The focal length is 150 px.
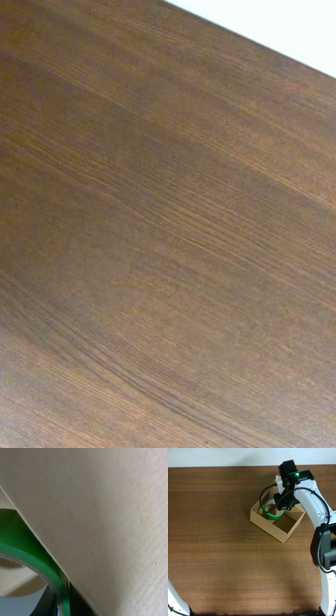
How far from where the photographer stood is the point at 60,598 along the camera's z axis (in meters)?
0.07

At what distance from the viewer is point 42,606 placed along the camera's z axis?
0.06 meters

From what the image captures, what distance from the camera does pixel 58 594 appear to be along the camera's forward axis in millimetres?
74

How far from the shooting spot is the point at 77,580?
0.07 metres

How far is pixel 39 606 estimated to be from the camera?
6.1 centimetres
